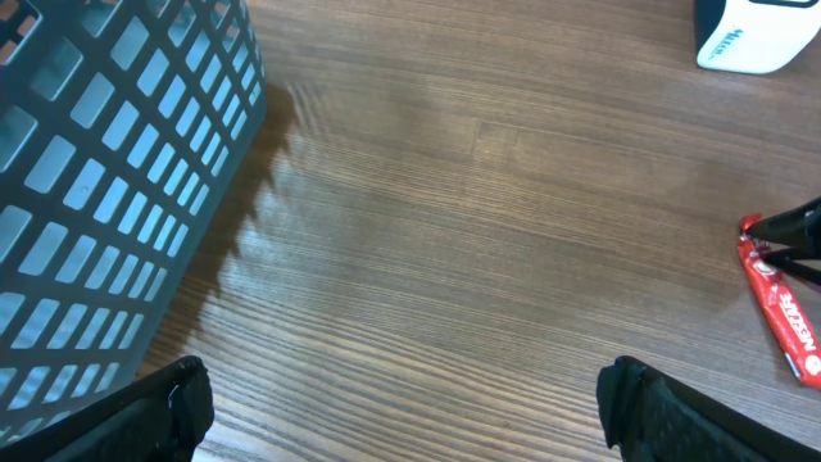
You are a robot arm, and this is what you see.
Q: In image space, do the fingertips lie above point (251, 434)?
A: yes
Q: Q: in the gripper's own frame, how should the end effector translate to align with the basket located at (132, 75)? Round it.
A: 15 cm left and 5 cm up
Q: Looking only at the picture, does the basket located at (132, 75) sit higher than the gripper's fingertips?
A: yes
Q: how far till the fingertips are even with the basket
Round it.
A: 16 cm
